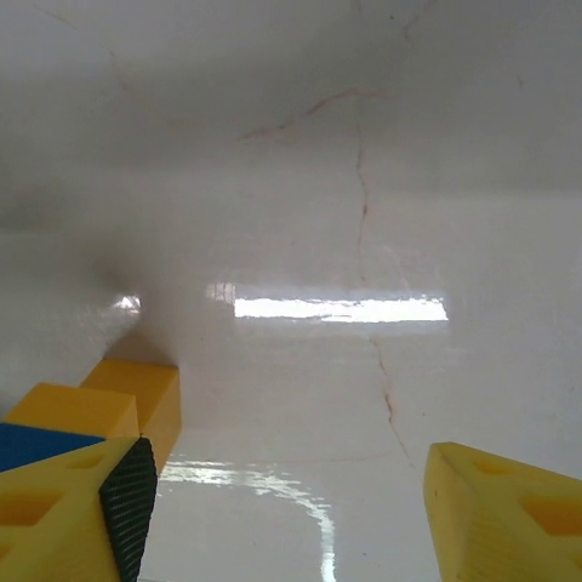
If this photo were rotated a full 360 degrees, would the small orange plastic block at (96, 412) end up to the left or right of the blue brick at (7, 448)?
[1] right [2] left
[1] right
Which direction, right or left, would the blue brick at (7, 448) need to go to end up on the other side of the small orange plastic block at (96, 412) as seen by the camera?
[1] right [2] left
[1] right
